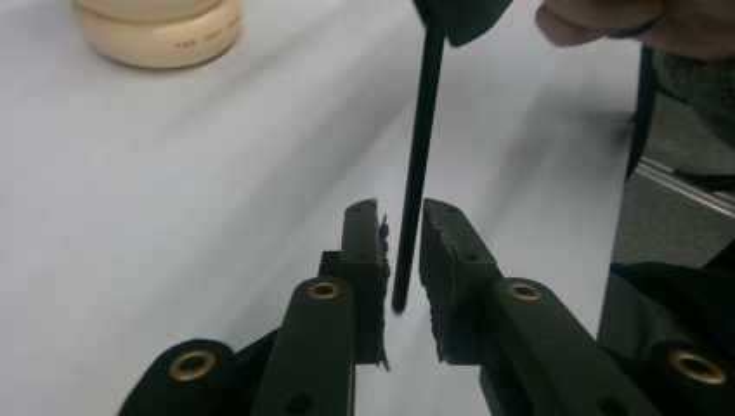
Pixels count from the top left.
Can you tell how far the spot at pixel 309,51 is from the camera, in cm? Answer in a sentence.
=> The spot at pixel 309,51 lies at roughly 28.1 cm from the camera.
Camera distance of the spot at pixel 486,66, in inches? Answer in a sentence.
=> The camera sees the spot at pixel 486,66 at a depth of 11.8 in.
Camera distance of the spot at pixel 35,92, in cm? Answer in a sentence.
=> The spot at pixel 35,92 has a depth from the camera of 22.4 cm.
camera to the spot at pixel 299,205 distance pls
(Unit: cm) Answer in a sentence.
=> The distance between the lens and the spot at pixel 299,205 is 20.6 cm.
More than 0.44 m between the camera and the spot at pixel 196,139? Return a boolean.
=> false
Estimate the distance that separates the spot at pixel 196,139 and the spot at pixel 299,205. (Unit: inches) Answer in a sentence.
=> The real-world distance between the spot at pixel 196,139 and the spot at pixel 299,205 is approximately 3.0 in.
